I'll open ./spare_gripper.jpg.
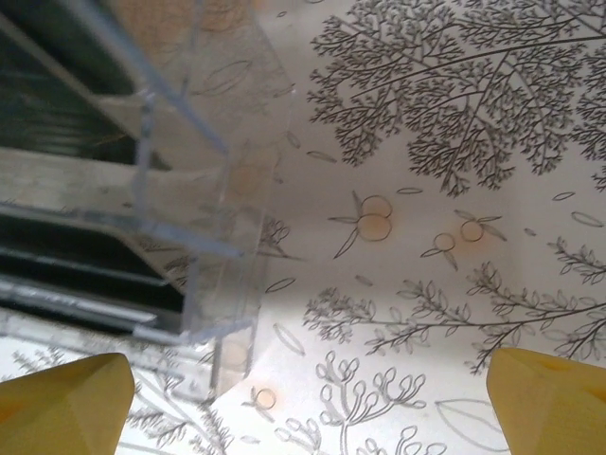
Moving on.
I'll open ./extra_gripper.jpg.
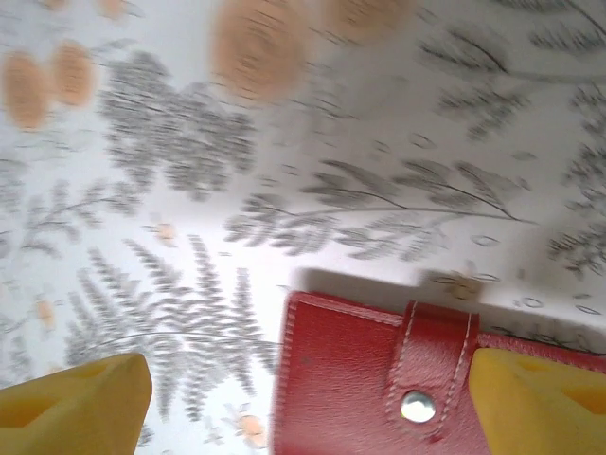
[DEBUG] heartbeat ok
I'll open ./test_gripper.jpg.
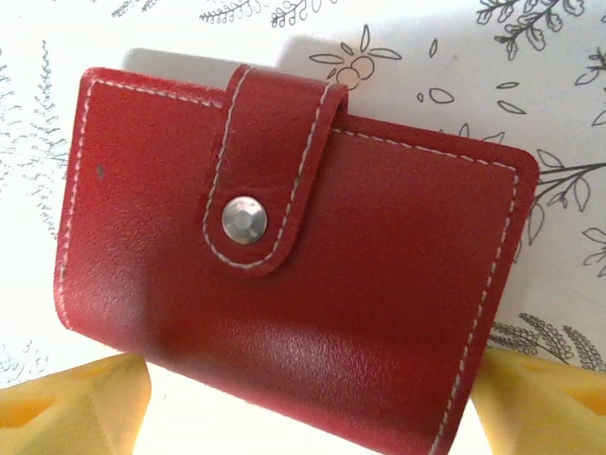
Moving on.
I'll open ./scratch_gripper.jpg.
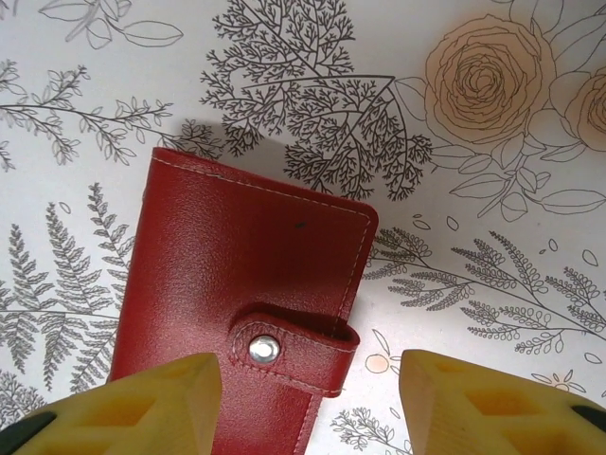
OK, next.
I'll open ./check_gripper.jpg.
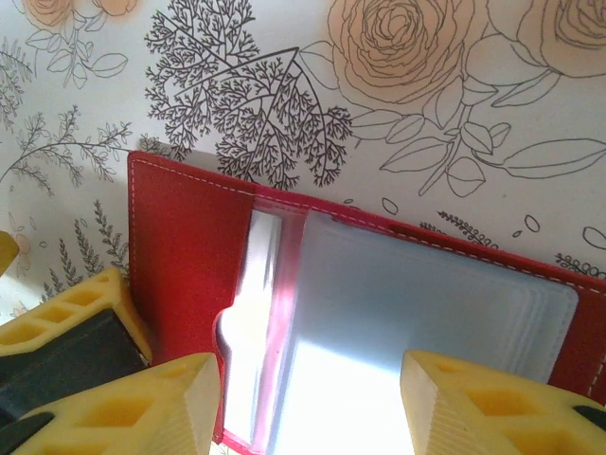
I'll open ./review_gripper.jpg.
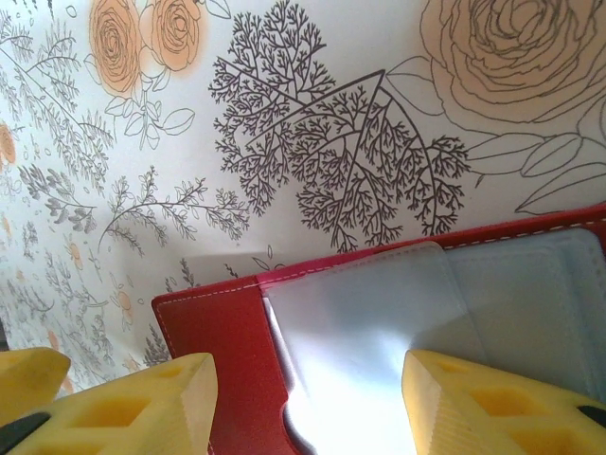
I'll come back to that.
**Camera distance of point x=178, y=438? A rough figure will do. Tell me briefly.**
Roughly 3 inches.

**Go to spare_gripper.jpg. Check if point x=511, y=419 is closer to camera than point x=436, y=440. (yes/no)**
Yes

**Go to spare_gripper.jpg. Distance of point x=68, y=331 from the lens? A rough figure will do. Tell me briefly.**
6 inches or so.

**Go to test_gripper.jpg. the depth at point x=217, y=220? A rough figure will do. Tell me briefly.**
The depth is 3 inches.

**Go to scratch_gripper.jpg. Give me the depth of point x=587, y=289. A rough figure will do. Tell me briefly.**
I'd say 5 inches.

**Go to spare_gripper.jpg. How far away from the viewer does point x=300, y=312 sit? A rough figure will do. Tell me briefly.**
5 inches or so.

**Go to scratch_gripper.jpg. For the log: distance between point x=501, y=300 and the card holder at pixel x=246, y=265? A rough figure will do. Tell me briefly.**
roughly 4 inches

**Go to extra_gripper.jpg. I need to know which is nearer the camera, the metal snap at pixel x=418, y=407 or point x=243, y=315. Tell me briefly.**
Pretty sure it's the metal snap at pixel x=418, y=407.

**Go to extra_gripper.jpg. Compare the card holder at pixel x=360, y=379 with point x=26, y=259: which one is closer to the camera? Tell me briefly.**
The card holder at pixel x=360, y=379.

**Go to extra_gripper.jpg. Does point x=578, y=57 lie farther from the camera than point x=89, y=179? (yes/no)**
No

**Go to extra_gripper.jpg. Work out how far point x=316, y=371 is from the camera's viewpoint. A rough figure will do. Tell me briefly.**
Its depth is about 5 inches.

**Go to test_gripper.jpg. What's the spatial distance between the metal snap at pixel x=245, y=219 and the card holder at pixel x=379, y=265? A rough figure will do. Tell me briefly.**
About 1 inch apart.

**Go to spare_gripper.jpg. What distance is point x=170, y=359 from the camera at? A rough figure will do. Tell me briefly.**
5 inches, roughly.

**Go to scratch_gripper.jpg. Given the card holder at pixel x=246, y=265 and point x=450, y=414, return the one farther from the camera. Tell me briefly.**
The card holder at pixel x=246, y=265 is more distant.

